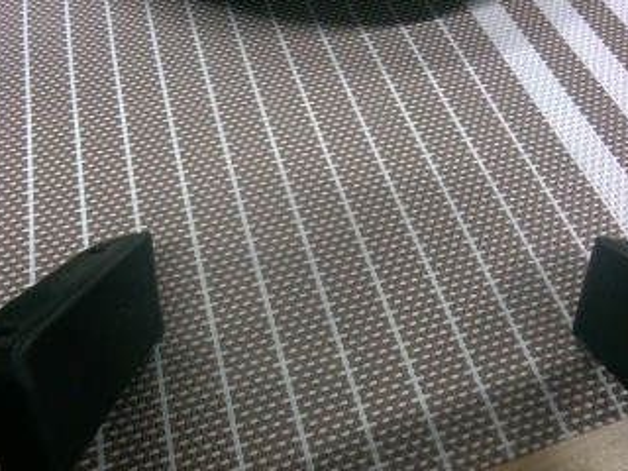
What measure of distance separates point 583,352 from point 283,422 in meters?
0.067

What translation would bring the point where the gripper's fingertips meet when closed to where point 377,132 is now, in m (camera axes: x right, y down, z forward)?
(0.005, -0.036, 0.005)

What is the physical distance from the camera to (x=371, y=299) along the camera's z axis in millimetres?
98

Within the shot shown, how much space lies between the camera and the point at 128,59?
133 mm

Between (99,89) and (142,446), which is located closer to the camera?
(142,446)

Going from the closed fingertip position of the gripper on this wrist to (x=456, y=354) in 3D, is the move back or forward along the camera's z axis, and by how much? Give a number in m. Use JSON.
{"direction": "back", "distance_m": 0.021}

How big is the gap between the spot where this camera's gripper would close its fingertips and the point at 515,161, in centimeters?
4.9

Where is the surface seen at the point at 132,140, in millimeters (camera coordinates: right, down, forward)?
(-50, -26, 120)

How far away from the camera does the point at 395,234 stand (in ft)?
0.344

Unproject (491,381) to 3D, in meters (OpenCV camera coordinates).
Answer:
(0.038, 0.031, 0.089)

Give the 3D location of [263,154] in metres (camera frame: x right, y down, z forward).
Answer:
(-0.013, -0.022, 0.116)

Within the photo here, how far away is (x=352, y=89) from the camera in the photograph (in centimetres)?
12.6

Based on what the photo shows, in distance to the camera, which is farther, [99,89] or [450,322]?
[99,89]

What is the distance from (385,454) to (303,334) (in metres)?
0.029

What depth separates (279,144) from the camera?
118mm

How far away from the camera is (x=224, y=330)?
9.6 centimetres

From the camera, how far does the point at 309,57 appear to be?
0.432 feet

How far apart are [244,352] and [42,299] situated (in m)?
0.042

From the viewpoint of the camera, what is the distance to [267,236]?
0.106m

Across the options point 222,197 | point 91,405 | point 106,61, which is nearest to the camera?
point 91,405

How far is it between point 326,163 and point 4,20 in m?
0.120

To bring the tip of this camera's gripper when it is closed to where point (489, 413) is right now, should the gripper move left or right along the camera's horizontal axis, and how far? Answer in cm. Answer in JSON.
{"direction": "right", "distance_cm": 2.3}

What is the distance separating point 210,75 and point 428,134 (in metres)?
0.067

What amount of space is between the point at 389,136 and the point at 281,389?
7.2 centimetres

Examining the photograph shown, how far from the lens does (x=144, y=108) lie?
0.124 meters

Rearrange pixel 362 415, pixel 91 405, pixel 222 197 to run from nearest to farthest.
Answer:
1. pixel 91 405
2. pixel 362 415
3. pixel 222 197
